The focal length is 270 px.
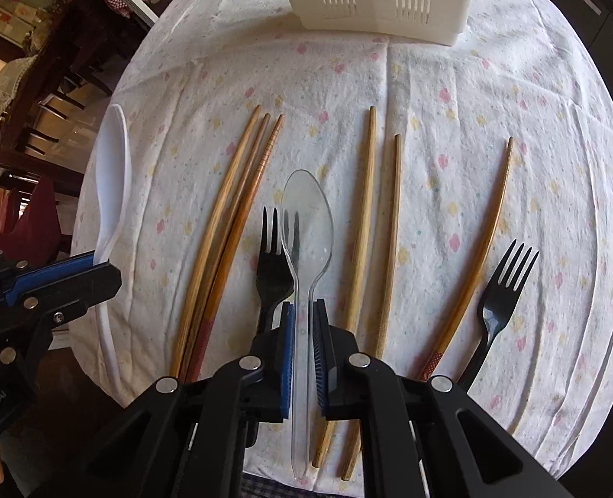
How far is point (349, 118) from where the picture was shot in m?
0.156

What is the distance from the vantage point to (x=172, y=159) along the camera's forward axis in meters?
0.187

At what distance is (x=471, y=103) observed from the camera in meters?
0.138

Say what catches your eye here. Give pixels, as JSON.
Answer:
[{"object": "clear plastic spoon", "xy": [307, 216]}]

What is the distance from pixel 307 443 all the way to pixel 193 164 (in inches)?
8.38

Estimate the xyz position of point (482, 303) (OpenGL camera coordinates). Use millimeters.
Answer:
(102, -32, -128)

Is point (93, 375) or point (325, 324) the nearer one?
point (325, 324)

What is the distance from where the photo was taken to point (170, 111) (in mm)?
195

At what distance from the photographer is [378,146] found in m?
0.151

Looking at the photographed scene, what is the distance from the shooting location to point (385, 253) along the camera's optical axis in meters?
0.145

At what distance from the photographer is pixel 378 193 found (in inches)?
5.87

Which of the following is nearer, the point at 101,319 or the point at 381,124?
the point at 101,319

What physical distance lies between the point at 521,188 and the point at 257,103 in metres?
0.193

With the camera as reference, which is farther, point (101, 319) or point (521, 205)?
point (521, 205)

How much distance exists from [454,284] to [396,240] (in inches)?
1.70

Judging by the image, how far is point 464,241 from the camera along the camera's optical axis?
0.136 meters

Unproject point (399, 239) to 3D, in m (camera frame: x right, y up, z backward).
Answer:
(0.052, 0.005, -0.144)

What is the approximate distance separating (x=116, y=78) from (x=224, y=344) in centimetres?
231.9
